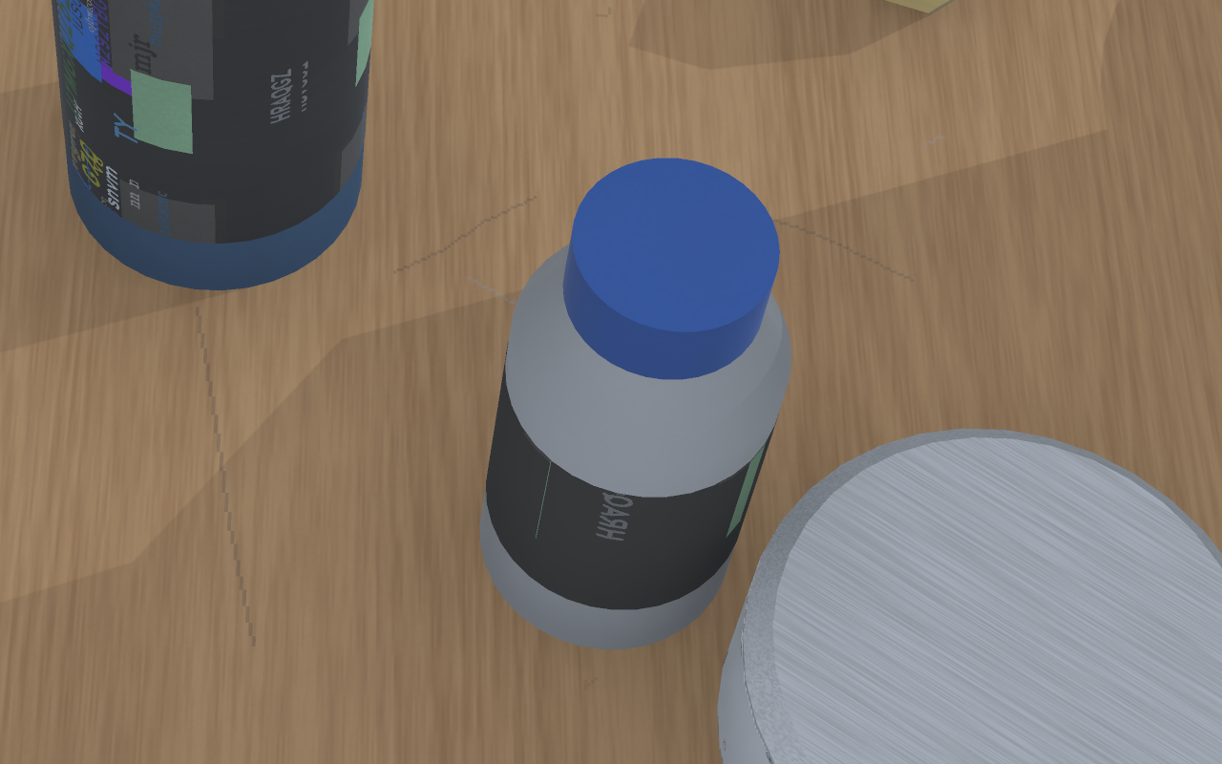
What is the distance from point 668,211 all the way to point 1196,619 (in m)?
0.111

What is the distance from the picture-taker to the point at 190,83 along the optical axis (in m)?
0.432

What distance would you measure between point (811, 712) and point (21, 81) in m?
0.194

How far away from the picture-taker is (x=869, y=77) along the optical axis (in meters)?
0.525

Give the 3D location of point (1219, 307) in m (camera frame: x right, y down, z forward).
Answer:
(0.113, -0.014, 0.506)

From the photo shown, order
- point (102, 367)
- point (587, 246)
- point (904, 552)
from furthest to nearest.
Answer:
point (102, 367), point (904, 552), point (587, 246)

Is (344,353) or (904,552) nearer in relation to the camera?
(904,552)

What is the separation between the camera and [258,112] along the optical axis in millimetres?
441

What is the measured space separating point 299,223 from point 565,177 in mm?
56

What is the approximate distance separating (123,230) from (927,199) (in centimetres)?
14.9

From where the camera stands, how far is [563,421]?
1.323 feet

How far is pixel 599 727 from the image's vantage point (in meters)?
0.448

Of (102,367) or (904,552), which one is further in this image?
(102,367)

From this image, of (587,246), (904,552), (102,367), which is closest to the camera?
(587,246)

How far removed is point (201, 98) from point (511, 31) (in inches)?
3.91

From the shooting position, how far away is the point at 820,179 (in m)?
0.511

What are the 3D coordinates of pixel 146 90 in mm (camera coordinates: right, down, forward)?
(-74, -46, 436)

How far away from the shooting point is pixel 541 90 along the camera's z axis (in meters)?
0.514

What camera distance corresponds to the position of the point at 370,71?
1.680 ft

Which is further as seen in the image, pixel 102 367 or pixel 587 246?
pixel 102 367

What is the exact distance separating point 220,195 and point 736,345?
0.109m

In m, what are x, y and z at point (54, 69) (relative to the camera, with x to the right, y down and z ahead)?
(-0.102, -0.058, 0.504)

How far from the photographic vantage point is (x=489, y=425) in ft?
1.560
